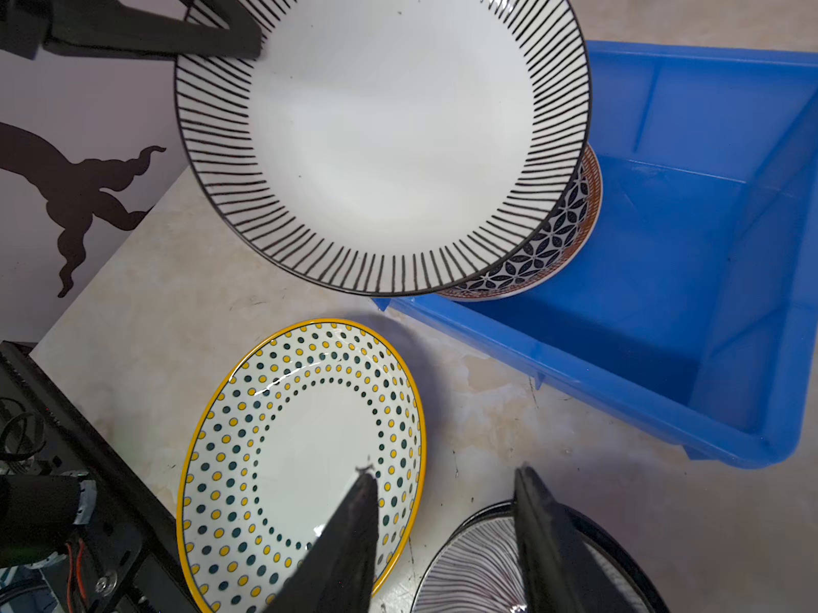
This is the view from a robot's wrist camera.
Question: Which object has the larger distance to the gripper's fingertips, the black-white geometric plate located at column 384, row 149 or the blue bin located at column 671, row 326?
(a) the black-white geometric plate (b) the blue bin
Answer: b

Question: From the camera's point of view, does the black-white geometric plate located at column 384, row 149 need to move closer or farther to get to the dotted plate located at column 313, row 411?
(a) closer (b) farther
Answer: b

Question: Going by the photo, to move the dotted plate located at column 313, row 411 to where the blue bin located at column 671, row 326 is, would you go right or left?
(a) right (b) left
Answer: a

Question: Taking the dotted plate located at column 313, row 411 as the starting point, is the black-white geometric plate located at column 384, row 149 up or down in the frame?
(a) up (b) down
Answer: a

